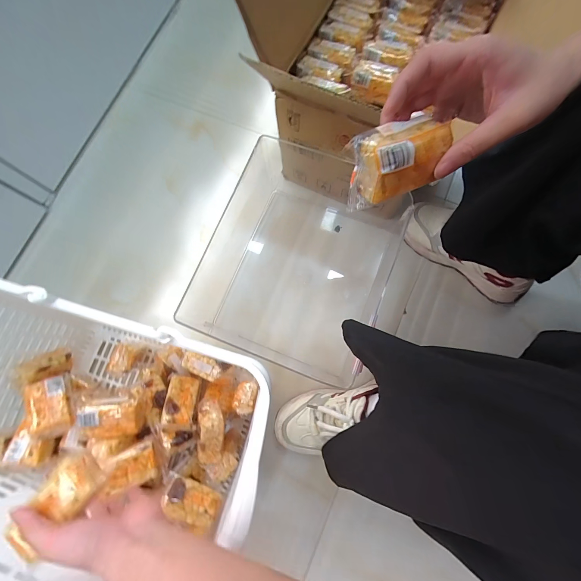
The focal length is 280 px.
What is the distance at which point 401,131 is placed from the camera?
221 mm

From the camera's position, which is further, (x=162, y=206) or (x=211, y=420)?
(x=162, y=206)

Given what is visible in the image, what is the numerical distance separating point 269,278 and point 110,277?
473 mm

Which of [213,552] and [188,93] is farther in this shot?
[188,93]

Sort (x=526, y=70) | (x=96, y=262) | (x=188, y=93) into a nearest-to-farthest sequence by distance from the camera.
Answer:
(x=526, y=70), (x=188, y=93), (x=96, y=262)

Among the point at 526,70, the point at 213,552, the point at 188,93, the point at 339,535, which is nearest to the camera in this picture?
the point at 526,70

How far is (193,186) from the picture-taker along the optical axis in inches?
28.05

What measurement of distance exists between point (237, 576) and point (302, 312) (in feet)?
1.342

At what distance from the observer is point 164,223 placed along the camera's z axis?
771 mm

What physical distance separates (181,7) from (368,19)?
0.319 metres

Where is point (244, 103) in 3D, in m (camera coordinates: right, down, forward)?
(-0.131, -0.535, 0.799)

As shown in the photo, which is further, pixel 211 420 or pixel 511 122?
pixel 211 420

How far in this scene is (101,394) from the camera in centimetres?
48.6

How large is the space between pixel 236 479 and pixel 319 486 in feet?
0.514

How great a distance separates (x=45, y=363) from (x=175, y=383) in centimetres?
22.0

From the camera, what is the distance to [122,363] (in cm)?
45.5

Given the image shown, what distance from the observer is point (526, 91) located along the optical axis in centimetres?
19.6

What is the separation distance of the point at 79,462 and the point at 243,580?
20.4 cm

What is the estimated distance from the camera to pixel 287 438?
44.7 centimetres

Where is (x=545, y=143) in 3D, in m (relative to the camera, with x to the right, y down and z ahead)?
(0.240, -0.139, 0.264)

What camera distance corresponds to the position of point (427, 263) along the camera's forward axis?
0.551 meters

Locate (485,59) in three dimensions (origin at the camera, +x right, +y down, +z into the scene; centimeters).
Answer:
(13.6, -16.1, 19.5)

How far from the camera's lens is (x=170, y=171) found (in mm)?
674
